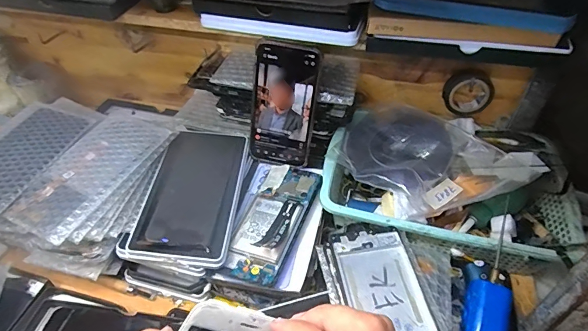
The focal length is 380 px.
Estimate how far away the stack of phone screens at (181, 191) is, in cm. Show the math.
Edge pixels: (193, 131), (167, 261)
Real span ≈ 15.7 cm
Span in pixels = √((193 − 167)² + (261 − 131)²) = 133 px
Distance = focal length × real span / span in pixels = 380 × 15.7 / 133 = 44.9 cm
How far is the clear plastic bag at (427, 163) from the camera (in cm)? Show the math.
Edge pixels: (359, 112), (533, 181)
Real span ≈ 22.0 cm
Span in pixels = √((533 − 359)² + (181 − 112)²) = 187 px
Distance = focal length × real span / span in pixels = 380 × 22.0 / 187 = 44.7 cm
